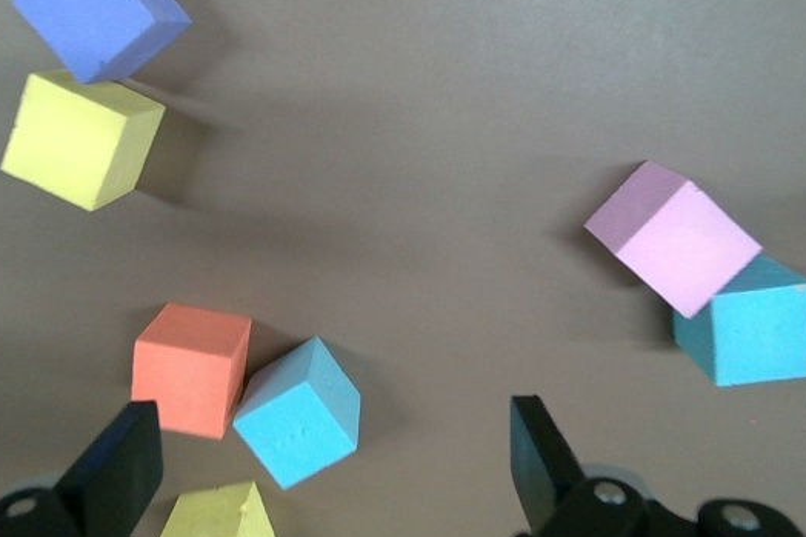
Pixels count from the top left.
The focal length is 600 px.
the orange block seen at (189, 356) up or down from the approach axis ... down
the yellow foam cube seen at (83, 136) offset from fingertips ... 15.5 centimeters to the left, 6.9 centimeters up, 18.8 centimeters forward
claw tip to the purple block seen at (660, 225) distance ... 25.2 centimeters
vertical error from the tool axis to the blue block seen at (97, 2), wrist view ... 14.2 centimeters up
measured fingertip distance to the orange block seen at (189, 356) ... 23.6 centimeters
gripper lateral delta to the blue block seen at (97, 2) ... 14.0 centimeters to the left
